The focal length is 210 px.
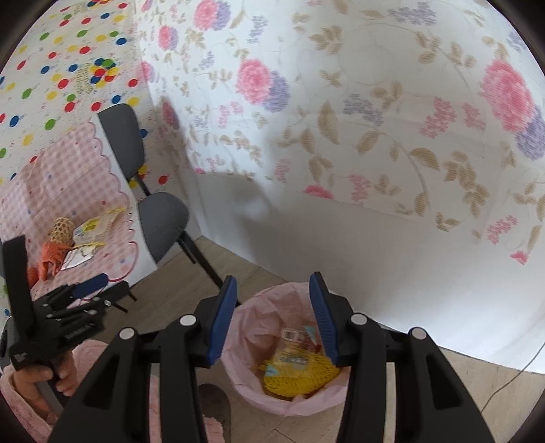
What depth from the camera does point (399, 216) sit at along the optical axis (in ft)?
1.149

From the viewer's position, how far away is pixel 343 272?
54.7 cm

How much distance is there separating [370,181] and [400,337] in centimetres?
34.3

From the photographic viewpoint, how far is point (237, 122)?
1.575ft

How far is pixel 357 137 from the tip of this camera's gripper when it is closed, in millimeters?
314

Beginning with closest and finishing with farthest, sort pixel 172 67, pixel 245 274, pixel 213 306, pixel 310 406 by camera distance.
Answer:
pixel 213 306, pixel 310 406, pixel 172 67, pixel 245 274

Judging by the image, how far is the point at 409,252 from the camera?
0.373 m

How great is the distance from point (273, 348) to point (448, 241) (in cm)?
46.2

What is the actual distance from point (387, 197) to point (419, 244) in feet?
0.399

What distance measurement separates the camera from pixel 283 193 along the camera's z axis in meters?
0.530

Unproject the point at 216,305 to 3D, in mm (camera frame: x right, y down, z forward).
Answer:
(-25, 34, 88)

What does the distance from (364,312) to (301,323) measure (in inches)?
9.95

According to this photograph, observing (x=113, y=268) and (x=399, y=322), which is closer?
(x=113, y=268)

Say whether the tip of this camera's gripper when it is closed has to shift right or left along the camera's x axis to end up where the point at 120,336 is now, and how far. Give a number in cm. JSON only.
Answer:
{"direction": "left", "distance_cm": 6.1}

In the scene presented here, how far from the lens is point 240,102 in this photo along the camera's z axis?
17.18 inches

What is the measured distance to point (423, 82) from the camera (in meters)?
0.188

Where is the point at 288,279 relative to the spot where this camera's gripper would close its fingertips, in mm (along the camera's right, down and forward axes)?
(61, 154, 653)

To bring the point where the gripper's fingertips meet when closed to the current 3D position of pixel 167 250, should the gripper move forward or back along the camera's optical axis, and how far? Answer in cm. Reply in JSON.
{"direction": "forward", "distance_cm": 21.8}

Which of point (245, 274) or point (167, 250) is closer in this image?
point (167, 250)

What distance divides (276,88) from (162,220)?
1.162 ft

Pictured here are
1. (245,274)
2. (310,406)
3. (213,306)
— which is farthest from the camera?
(245,274)

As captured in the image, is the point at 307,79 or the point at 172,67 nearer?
the point at 307,79

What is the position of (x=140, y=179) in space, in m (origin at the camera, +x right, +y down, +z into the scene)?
(-0.430, -0.165, 0.576)

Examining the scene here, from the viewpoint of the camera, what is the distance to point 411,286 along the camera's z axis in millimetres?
410

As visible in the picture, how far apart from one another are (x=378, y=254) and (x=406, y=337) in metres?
0.413

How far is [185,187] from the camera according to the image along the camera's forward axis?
3.056ft

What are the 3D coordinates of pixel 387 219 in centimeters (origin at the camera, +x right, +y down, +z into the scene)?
(23.0, -2.0, 37.3)
